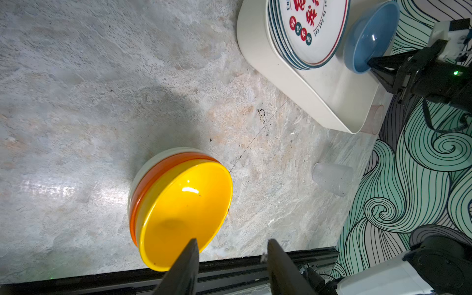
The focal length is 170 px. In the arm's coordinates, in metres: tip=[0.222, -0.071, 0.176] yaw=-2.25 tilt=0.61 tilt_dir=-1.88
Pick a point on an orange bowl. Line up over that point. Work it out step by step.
Orange bowl: pixel (158, 173)
Where the gripper would land: (163, 162)
Error right in the image ≈ -0.020 m
Error up in the image ≈ 0.018 m, ignoring height (the point only appears below the landing spot because of the viewpoint)
Image right, in the arm's axes = (cos(yaw), sin(yaw)) = (cos(-2.25), sin(-2.25)) = (-0.628, -0.778)
Image up, in the arm's axes = (-sin(yaw), cos(yaw)) = (0.778, -0.628)
Move = error right × image right + error up × image up = -0.020 × (-0.628, -0.778) + 0.018 × (0.778, -0.628) = (0.027, 0.004) m
New position = tip + move = (0.222, -0.071) + (0.027, 0.004) = (0.249, -0.067) m
Length of the move = √(0.027² + 0.004²) = 0.027 m
Lined up to begin with (within 0.02 m)? 0.027 ≥ 0.02, so no
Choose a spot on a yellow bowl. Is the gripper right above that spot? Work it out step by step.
Yellow bowl: pixel (184, 212)
Where the gripper would land: (163, 162)
Error right in the image ≈ 0.009 m
Error up in the image ≈ -0.049 m
Image right, in the arm's axes = (cos(yaw), sin(yaw)) = (cos(-2.25), sin(-2.25)) = (-0.628, -0.778)
Image up, in the arm's axes = (-sin(yaw), cos(yaw)) = (0.778, -0.628)
Move = error right × image right + error up × image up = 0.009 × (-0.628, -0.778) + (-0.049) × (0.778, -0.628) = (-0.044, 0.024) m
New position = tip + move = (0.222, -0.071) + (-0.044, 0.024) = (0.178, -0.047) m
Length of the move = √((-0.044)² + 0.024²) = 0.050 m
Lined up (within 0.02 m)? 0.050 ≥ 0.02, so no
